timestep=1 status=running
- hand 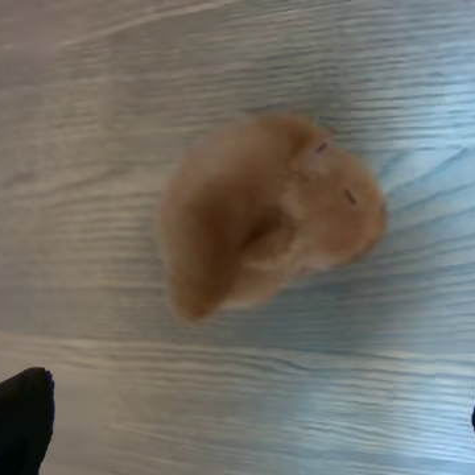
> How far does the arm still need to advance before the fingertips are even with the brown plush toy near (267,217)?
112 millimeters
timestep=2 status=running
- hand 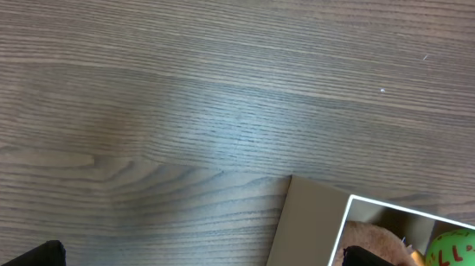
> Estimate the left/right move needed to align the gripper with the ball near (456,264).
Right by 201 millimeters
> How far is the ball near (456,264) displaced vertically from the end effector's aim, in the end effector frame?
Down by 103 millimeters
